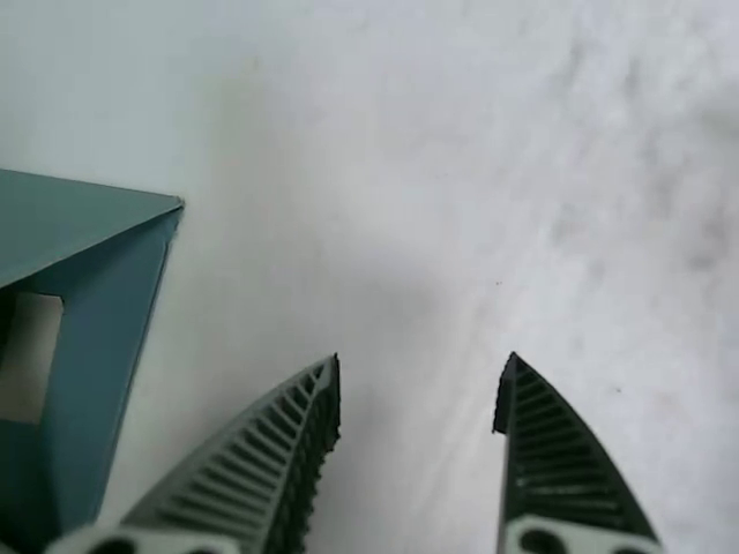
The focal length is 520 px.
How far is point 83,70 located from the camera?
0.625ft

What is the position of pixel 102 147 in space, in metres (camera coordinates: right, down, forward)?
(-0.089, -0.043, 0.185)

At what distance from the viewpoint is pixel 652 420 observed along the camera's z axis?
14.0 cm

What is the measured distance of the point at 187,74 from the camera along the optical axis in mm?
182

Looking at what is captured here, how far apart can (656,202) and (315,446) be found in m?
0.11

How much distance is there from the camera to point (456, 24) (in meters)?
0.17

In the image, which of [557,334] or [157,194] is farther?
[157,194]

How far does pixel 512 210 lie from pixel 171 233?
0.11 meters

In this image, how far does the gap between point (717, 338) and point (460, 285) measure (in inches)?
2.69

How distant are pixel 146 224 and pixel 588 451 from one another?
0.14 meters

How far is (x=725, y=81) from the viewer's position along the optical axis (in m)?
0.15

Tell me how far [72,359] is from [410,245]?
11.4 centimetres

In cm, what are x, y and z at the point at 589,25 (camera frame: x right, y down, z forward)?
(6.9, -7.3, 15.7)

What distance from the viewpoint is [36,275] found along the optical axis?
17.6cm

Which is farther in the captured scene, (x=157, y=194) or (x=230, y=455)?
(x=157, y=194)

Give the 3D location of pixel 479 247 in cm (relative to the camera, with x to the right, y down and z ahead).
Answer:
(3.6, -0.7, 15.5)

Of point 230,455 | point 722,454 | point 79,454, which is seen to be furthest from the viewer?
point 79,454

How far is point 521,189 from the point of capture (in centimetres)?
15.5

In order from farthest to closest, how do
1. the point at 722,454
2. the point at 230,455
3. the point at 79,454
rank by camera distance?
1. the point at 79,454
2. the point at 722,454
3. the point at 230,455

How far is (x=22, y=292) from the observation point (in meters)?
0.18

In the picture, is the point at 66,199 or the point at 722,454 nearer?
the point at 722,454

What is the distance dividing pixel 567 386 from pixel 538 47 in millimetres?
100

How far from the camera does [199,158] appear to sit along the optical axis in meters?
0.18
